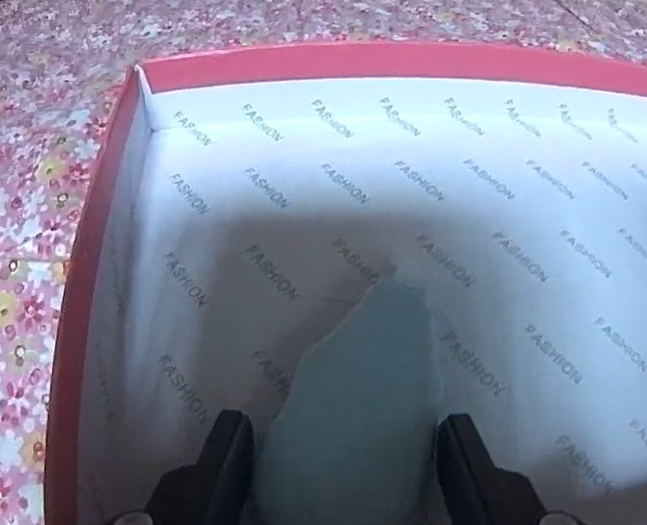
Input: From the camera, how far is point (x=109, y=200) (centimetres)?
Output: 14.9 centimetres
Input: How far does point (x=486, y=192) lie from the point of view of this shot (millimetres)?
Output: 181 millimetres
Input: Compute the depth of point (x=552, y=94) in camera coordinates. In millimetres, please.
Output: 201 millimetres
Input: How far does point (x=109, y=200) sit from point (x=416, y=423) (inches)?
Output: 4.3 inches
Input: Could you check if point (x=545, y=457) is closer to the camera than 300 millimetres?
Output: yes
